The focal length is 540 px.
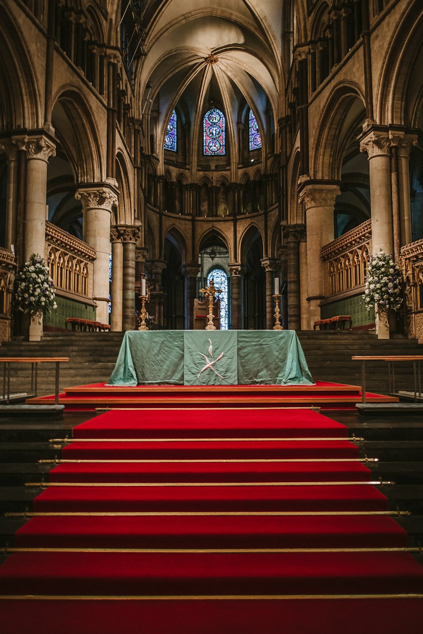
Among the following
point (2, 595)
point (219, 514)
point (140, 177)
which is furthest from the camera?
point (140, 177)

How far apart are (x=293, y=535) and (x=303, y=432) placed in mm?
1511

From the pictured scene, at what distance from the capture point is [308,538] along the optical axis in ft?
11.8

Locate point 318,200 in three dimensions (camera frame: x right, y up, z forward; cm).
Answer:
(352, 384, 1780)

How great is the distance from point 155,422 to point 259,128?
2780cm

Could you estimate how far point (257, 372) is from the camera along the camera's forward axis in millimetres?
7878

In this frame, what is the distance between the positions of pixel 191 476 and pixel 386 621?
185 centimetres

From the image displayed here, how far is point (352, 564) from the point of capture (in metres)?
3.39

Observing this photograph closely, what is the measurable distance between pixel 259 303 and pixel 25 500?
3278 centimetres

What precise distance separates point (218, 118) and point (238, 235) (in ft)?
24.7

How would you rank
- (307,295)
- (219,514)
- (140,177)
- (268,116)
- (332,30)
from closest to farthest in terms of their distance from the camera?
(219,514) → (332,30) → (307,295) → (140,177) → (268,116)

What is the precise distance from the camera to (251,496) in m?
4.06

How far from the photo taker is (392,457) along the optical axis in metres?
4.61

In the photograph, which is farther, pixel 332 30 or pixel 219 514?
pixel 332 30

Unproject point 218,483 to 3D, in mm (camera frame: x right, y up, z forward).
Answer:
(54, -1325, 4310)

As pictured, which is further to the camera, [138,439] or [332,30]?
[332,30]

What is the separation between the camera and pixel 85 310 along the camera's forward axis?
17040 millimetres

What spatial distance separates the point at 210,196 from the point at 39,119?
19.9 meters

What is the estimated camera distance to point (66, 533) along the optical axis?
12.0 feet

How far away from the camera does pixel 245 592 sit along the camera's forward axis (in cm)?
324

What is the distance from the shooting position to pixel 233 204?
31.8 meters

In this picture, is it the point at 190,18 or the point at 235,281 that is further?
the point at 235,281

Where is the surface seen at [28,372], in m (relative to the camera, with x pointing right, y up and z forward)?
(-3.38, -1.02, 10.00)
